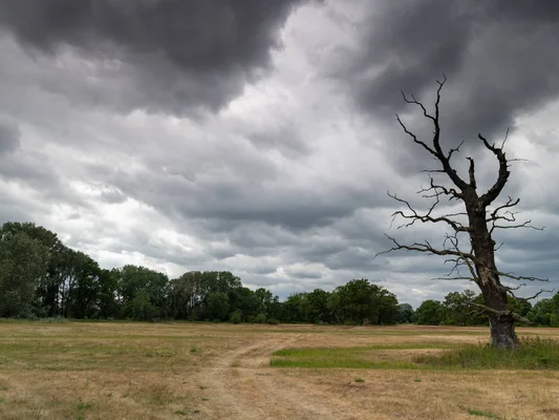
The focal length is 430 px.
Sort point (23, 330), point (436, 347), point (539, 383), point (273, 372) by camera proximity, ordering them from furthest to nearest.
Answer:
point (23, 330) → point (436, 347) → point (273, 372) → point (539, 383)

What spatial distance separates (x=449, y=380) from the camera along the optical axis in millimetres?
15640

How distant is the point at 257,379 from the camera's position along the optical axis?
16.8 m

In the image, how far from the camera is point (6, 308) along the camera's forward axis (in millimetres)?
69159

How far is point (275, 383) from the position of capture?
15.6m

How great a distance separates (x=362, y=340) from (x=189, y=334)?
19501 mm

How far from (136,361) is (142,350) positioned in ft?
20.0

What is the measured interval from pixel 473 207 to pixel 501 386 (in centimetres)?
1316

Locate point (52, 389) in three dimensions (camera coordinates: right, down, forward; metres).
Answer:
(-7.17, 5.66, 13.39)

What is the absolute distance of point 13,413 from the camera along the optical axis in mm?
10402

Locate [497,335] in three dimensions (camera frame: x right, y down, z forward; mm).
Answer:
(11737, 6750, 23177)

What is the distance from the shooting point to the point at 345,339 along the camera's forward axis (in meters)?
45.0

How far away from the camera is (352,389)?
14.1 metres

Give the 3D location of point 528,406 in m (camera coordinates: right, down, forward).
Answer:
(6.55, 5.18, 11.36)

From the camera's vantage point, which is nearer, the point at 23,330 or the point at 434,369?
the point at 434,369

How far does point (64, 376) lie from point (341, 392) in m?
10.3

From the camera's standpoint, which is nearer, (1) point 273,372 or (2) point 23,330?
(1) point 273,372

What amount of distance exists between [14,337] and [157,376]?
986 inches

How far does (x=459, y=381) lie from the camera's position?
1539 centimetres

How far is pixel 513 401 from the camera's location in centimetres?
1204

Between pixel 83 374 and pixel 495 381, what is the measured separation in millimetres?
15349

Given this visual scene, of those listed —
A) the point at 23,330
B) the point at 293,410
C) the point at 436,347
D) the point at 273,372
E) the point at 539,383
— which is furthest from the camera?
the point at 23,330

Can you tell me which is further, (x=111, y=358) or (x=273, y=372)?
(x=111, y=358)
